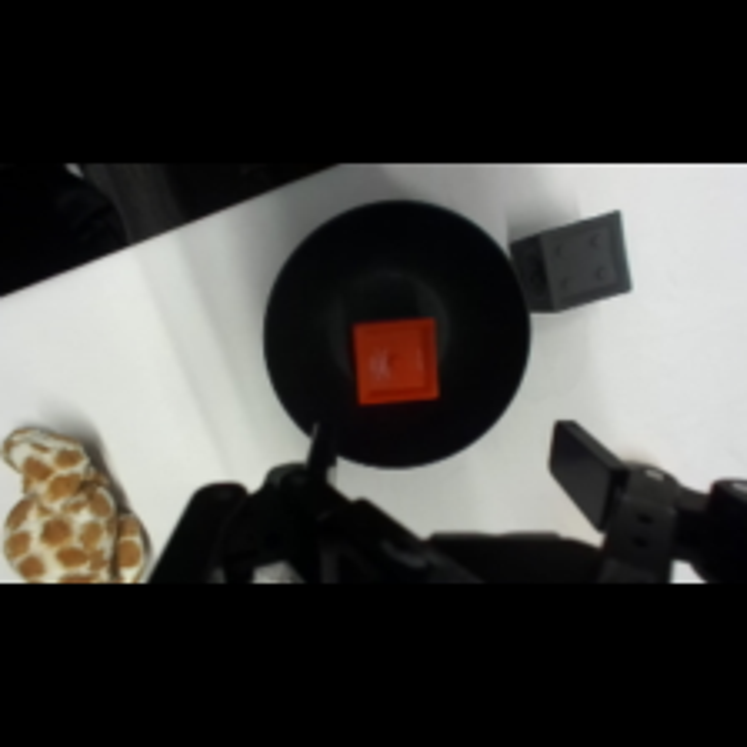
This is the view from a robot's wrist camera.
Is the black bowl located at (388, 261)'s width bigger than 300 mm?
No
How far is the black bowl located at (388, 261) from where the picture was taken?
About 31.8 cm
